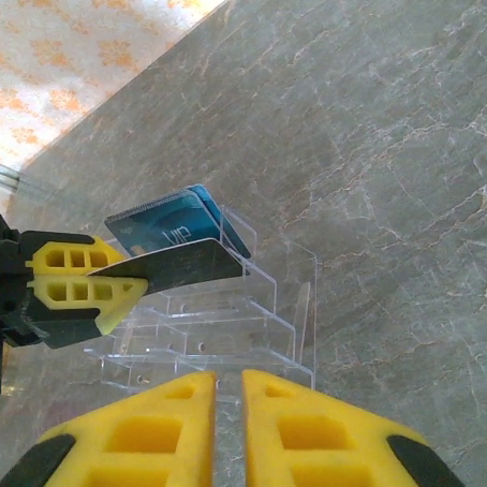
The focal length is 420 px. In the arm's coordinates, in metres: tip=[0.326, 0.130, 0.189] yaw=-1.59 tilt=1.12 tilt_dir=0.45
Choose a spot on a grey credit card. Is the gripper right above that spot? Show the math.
Grey credit card: at (204, 260)
Where the gripper would land: (467, 420)
Gap right in the picture ≈ -0.089 m
Gap up in the picture ≈ 0.082 m
Picture right, in the arm's axes = (cos(yaw), sin(yaw)) = (cos(-1.59), sin(-1.59)) = (-0.019, -1.000)
Picture up, in the arm's axes = (-sin(yaw), cos(yaw)) = (1.000, -0.019)
Move = gap right × picture right + gap up × picture up = -0.089 × (-0.019, -1.000) + 0.082 × (1.000, -0.019) = (0.084, 0.087) m
Target = tip + move = (0.326, 0.130) + (0.084, 0.087) = (0.410, 0.217) m
Length of the move = √(0.084² + 0.087²) = 0.121 m
Lined up (within 0.02 m)? 0.121 ≥ 0.02, so no
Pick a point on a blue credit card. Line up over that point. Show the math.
Blue credit card: at (177, 219)
Where the gripper would land: (467, 420)
Gap right in the picture ≈ -0.100 m
Gap up in the picture ≈ 0.108 m
Picture right, in the arm's axes = (cos(yaw), sin(yaw)) = (cos(-1.59), sin(-1.59)) = (-0.019, -1.000)
Picture up, in the arm's axes = (-sin(yaw), cos(yaw)) = (1.000, -0.019)
Move = gap right × picture right + gap up × picture up = -0.100 × (-0.019, -1.000) + 0.108 × (1.000, -0.019) = (0.110, 0.098) m
Target = tip + move = (0.326, 0.130) + (0.110, 0.098) = (0.436, 0.228) m
Length of the move = √(0.110² + 0.098²) = 0.147 m
Lined up before moving (within 0.02 m)? 0.147 ≥ 0.02, so no
